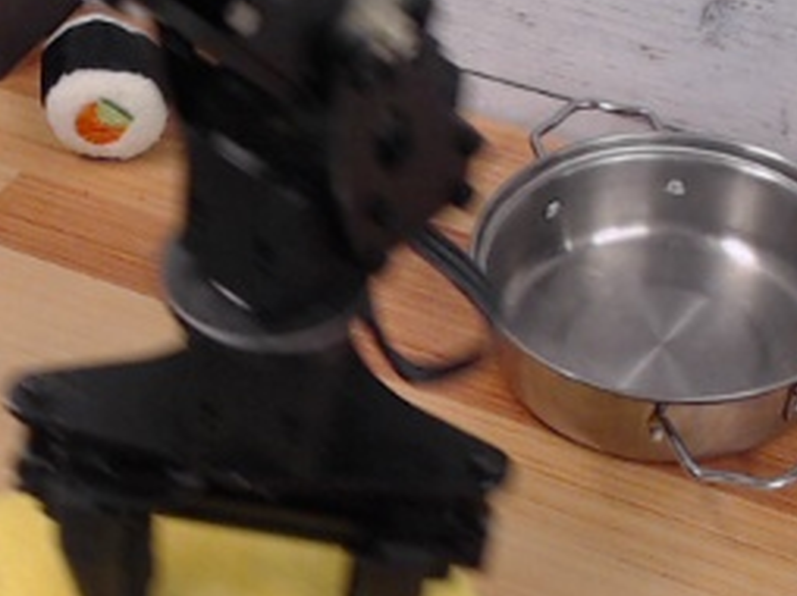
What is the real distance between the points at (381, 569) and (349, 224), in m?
0.093
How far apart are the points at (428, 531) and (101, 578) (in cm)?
7.2
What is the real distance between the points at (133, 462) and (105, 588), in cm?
2.9
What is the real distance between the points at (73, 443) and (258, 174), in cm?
9.4
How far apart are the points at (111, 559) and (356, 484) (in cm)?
5.8
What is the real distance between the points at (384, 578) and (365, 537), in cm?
0.9
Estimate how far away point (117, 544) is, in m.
0.397
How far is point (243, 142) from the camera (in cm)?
32.3
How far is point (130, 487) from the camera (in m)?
0.396
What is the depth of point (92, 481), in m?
0.391
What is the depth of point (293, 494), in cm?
39.8
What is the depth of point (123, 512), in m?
0.391
